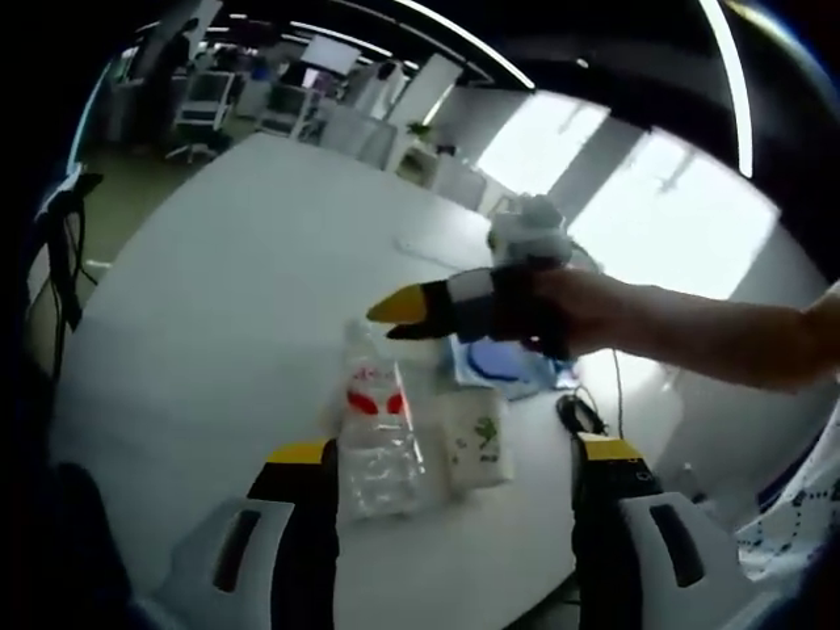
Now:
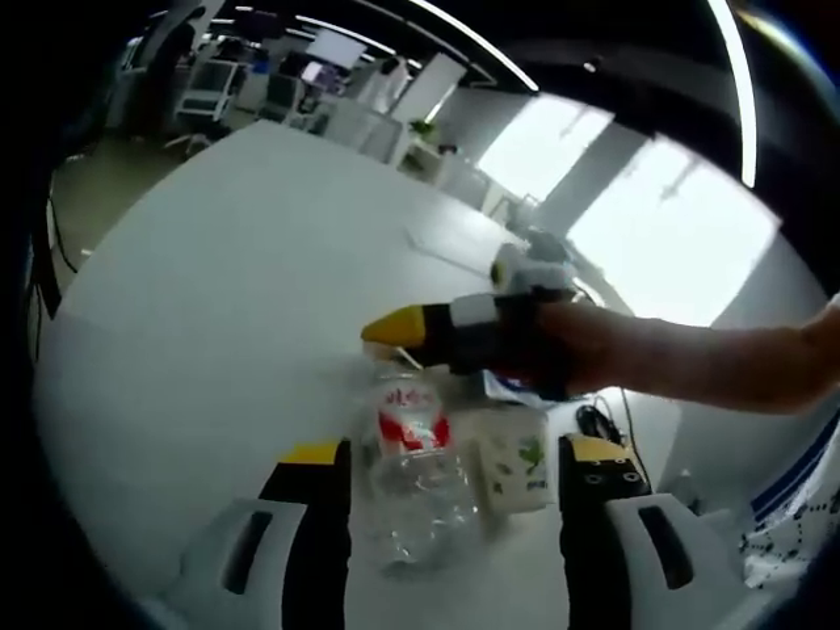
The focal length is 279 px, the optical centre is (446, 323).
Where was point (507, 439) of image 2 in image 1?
[465, 417]
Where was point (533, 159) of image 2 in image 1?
[532, 157]
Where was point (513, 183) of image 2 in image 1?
[512, 181]
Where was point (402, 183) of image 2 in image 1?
[398, 188]
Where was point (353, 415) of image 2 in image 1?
[334, 395]
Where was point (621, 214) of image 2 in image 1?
[620, 209]
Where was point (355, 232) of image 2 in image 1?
[344, 240]
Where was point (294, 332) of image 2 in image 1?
[288, 328]
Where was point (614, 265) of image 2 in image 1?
[615, 260]
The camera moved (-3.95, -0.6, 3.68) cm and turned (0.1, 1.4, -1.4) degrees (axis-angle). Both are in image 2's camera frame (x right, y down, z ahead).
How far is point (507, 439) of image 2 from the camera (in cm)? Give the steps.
Same point in image 1: (465, 417)
Lens distortion: too large to triangulate
Estimated depth ≈ 20.1 cm
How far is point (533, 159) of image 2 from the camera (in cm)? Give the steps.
Same point in image 1: (532, 157)
Lens distortion: too large to triangulate
Estimated depth ≈ 316.9 cm
